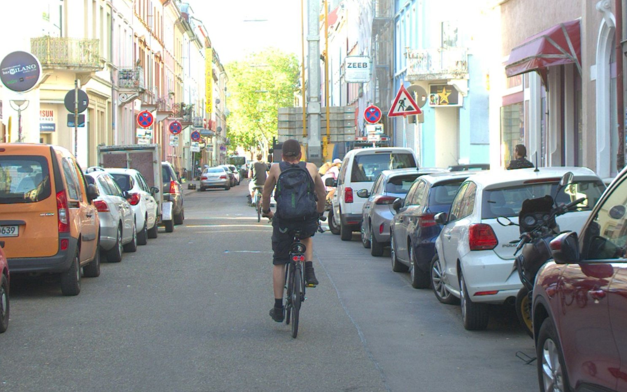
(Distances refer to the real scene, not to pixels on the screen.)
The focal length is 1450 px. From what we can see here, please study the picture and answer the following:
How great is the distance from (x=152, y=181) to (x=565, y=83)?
27.0 feet

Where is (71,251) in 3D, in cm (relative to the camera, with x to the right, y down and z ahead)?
(-276, 63, 1646)

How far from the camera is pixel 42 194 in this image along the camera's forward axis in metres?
16.5

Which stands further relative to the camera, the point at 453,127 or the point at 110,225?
the point at 453,127

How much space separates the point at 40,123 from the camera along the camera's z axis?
159ft

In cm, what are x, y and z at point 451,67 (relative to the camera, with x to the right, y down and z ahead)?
(476, -440, 4989)

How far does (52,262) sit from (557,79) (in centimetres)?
1452

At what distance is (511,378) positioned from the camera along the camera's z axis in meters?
10.9

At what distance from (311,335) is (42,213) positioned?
4.92 metres

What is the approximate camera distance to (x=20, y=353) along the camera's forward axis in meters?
12.1

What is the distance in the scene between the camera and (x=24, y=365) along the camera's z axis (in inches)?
447

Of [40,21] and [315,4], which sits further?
[315,4]

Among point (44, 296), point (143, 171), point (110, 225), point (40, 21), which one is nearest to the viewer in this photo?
point (44, 296)

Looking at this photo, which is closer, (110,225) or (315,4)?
(110,225)

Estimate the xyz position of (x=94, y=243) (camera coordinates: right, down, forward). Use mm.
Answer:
(-2654, 574, 17533)

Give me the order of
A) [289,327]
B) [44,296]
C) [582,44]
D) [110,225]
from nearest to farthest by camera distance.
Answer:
1. [289,327]
2. [44,296]
3. [110,225]
4. [582,44]

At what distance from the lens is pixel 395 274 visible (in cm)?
2044

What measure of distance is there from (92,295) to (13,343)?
170 inches

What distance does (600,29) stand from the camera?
24.7 meters

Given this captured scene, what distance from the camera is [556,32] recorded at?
94.8ft

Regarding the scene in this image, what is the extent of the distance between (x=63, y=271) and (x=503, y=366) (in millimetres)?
6656

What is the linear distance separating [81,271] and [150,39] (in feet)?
185

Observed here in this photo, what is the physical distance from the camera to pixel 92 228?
56.8ft
